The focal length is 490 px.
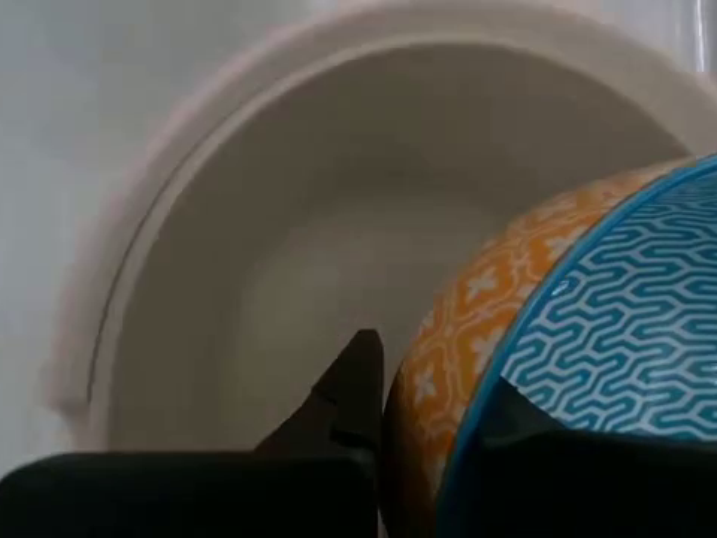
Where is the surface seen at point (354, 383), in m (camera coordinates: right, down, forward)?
(-0.001, 0.018, 0.078)

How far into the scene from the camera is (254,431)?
150mm

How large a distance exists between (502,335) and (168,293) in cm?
10.0

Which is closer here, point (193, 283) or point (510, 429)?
point (510, 429)

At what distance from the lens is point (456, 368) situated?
0.075 metres

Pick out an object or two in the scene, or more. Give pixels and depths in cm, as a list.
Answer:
- orange outer wall [472,322]: 7.7 cm

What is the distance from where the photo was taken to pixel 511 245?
3.32 inches

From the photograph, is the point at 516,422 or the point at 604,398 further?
the point at 604,398

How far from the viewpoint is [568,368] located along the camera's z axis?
4.71 inches

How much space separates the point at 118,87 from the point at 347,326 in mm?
138

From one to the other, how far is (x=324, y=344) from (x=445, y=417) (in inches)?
3.49

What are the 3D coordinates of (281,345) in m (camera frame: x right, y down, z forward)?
(-0.025, 0.025, 0.155)

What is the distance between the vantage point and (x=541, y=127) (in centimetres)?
14.4

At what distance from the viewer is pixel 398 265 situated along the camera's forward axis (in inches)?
6.61

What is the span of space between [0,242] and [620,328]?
204 millimetres

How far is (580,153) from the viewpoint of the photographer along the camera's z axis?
5.84 inches

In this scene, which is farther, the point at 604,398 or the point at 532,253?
the point at 604,398

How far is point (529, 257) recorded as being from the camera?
3.09 inches
